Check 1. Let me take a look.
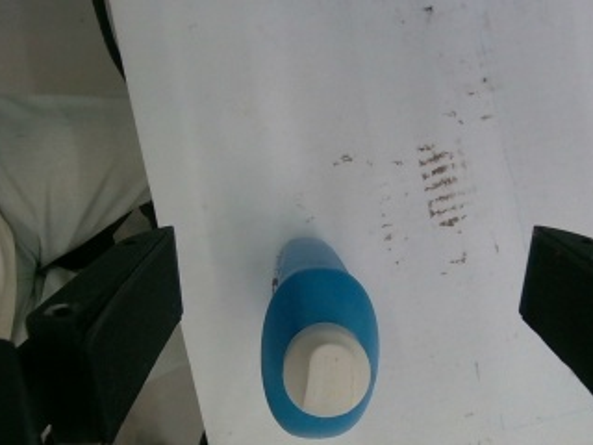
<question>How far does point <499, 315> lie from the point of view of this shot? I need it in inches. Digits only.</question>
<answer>13.4</answer>
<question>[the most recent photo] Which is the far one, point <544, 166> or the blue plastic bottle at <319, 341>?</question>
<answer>point <544, 166></answer>
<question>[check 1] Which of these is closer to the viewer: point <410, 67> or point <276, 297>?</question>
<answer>point <276, 297></answer>
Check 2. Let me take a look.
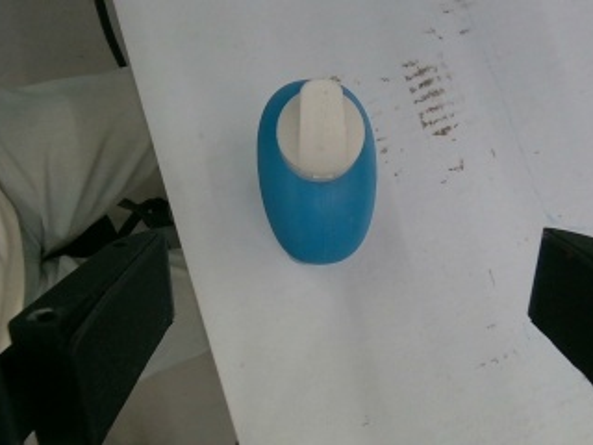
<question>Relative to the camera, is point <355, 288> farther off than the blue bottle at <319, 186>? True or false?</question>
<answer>true</answer>
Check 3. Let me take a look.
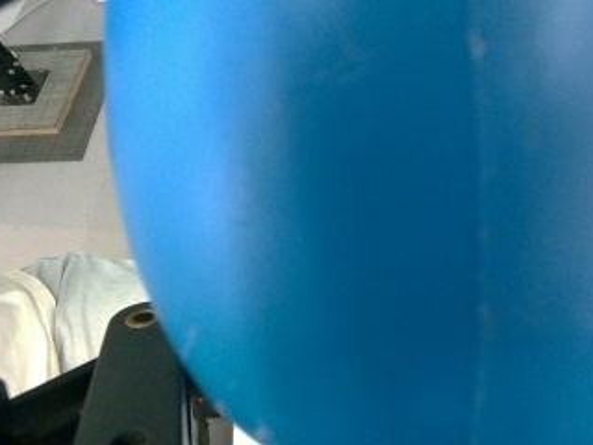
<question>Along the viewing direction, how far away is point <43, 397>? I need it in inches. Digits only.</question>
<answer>2.9</answer>
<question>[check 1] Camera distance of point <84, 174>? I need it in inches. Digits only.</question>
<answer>18.2</answer>
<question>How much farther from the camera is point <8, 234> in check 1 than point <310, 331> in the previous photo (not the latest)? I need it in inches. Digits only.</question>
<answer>4.7</answer>
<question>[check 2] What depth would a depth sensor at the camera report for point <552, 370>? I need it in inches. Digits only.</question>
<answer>12.7</answer>
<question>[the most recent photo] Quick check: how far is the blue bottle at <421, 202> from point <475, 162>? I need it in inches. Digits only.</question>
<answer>0.3</answer>
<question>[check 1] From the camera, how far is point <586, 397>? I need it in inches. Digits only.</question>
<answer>13.5</answer>
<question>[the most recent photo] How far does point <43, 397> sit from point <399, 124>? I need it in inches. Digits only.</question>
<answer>3.0</answer>
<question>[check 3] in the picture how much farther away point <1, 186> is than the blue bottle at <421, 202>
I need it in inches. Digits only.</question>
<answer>45.8</answer>
